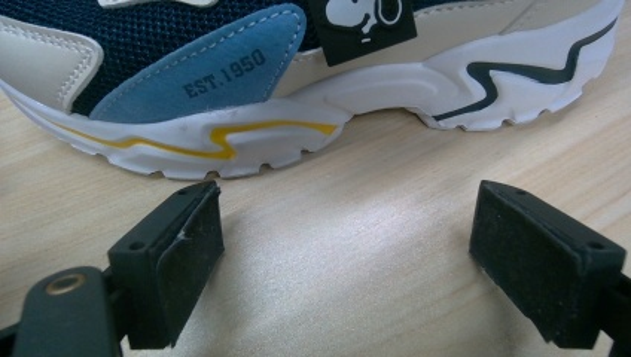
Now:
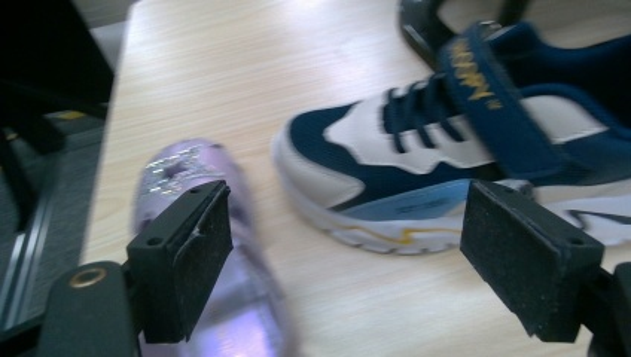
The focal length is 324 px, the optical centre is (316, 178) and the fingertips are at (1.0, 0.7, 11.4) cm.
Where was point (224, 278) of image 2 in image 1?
out of view
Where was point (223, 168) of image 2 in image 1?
out of view
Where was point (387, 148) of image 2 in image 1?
out of view
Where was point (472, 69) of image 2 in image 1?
out of view
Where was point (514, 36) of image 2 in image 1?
out of view
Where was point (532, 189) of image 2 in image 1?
[413, 17]
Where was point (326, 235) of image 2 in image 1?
[106, 167]
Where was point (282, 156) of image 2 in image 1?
out of view
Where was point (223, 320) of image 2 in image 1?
out of view
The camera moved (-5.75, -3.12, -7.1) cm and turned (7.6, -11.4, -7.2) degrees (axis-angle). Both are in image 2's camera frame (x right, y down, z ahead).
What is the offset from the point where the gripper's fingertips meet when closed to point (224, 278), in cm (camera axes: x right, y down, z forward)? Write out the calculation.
Same point in image 1: out of view, so can't triangulate
Depth ≈ 16.1 cm
Right of the camera = (x − centre x) × depth / focal length = (224 − 316) × 16.1 / 324 = -4.6 cm
Down from the camera = (y − centre y) × depth / focal length = (278 − 178) × 16.1 / 324 = 5.0 cm
Offset = (right, down, depth) − fingertips = (-4.6, 5.0, 16.1) − (1.0, 0.7, 11.4) = (-5.6, 4.3, 4.7) cm
Would closing now pinch that exact spot? no
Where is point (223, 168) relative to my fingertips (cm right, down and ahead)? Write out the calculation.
Same point in image 1: out of view, so can't triangulate
Depth ≈ 18.8 cm
Right of the camera = (x − centre x) × depth / focal length = (223 − 316) × 18.8 / 324 = -5.4 cm
Down from the camera = (y − centre y) × depth / focal length = (168 − 178) × 18.8 / 324 = -0.6 cm
Offset = (right, down, depth) − fingertips = (-5.4, -0.6, 18.8) − (1.0, 0.7, 11.4) = (-6.4, -1.3, 7.4) cm
Would closing now pinch that exact spot? no
